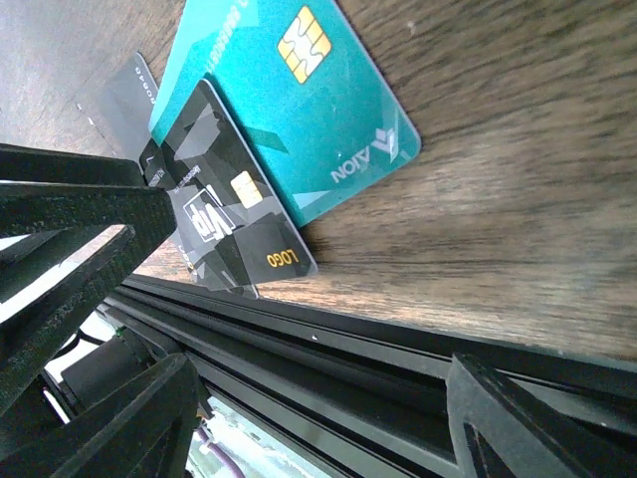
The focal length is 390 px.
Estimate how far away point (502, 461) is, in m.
0.077
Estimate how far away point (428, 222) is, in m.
0.070
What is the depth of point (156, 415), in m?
0.080
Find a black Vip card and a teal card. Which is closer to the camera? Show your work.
Black Vip card: pixel (240, 236), depth ≈ 11.8 cm
Teal card: pixel (325, 128), depth ≈ 7.5 cm
Comparison: 7.5 < 11.8
Answer: teal card
